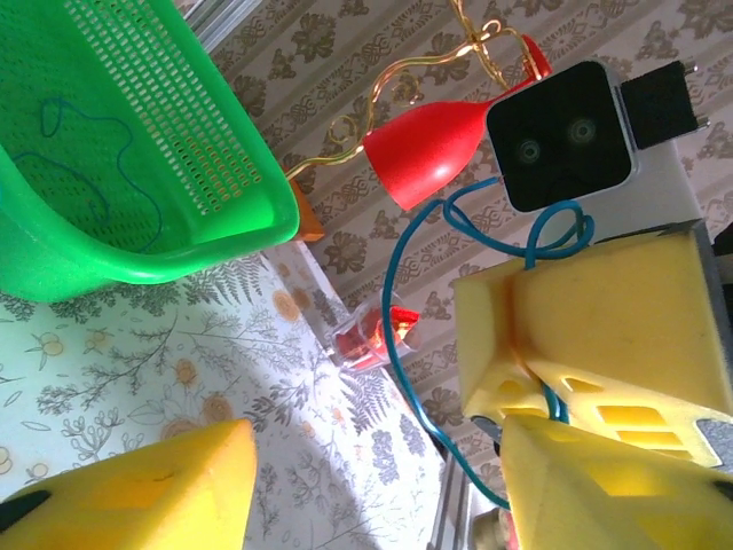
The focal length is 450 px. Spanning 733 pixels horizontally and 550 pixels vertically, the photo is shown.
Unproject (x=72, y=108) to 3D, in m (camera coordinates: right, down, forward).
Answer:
(-0.250, -0.141, 0.371)

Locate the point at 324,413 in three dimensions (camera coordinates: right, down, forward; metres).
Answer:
(-0.046, 0.139, 0.453)

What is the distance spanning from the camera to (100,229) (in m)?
0.331

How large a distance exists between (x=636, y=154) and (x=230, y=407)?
0.323 m

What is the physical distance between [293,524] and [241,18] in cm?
66.3

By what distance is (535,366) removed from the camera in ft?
0.239

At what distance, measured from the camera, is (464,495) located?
62.0 cm

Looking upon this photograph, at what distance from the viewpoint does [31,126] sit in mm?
326

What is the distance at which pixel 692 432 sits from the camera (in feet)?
0.250

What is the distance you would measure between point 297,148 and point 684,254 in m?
0.647

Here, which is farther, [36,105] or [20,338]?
[36,105]

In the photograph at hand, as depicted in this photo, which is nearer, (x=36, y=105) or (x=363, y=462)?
(x=36, y=105)

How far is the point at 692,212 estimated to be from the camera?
13.3cm

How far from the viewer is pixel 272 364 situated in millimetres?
425

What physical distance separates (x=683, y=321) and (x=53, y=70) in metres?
0.479

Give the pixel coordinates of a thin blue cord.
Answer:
(94, 186)

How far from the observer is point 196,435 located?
0.273ft

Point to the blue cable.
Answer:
(389, 287)

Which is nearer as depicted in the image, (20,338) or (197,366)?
(20,338)
